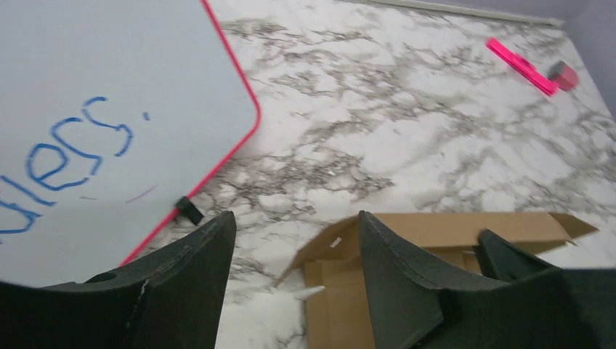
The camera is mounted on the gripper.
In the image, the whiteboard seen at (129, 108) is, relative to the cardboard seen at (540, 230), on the left.
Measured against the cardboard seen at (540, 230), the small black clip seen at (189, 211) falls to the left in the image.
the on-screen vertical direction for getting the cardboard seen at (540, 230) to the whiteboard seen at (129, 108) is up
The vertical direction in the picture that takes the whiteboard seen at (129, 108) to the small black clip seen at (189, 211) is down.
